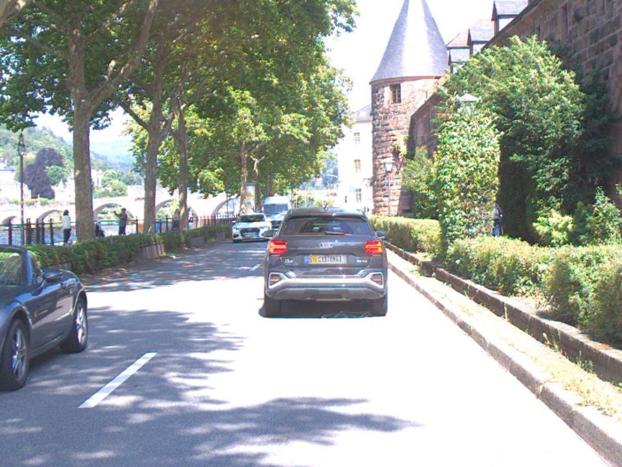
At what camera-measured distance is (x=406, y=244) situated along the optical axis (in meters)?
31.6

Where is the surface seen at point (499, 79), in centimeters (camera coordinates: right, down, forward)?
(593, -461, 3129)

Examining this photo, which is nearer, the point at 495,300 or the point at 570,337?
the point at 570,337

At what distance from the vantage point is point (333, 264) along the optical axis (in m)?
13.5

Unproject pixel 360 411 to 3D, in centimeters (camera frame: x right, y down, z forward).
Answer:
(38, 127, 751)

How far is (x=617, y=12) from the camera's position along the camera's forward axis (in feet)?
93.8

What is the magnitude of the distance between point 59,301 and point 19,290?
0.63m

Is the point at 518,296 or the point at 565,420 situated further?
the point at 518,296

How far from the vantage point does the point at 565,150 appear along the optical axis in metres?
29.7

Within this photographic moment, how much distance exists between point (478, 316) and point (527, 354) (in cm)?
318

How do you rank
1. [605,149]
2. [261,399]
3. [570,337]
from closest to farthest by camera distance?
[261,399] → [570,337] → [605,149]

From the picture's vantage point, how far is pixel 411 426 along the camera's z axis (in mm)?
7180

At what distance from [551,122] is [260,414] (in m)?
22.4

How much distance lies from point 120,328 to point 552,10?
26.9m

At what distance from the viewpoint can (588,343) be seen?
8.78m

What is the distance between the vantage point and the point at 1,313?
29.8 ft

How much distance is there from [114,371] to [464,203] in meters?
11.6

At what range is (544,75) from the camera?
29.8 m

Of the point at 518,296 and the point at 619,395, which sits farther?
the point at 518,296

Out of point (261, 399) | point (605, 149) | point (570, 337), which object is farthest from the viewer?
point (605, 149)

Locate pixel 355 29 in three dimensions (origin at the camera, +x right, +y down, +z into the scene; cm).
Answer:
(227, -1004, 5161)

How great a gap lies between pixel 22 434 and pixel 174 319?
699cm

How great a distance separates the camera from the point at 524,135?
29.5 meters
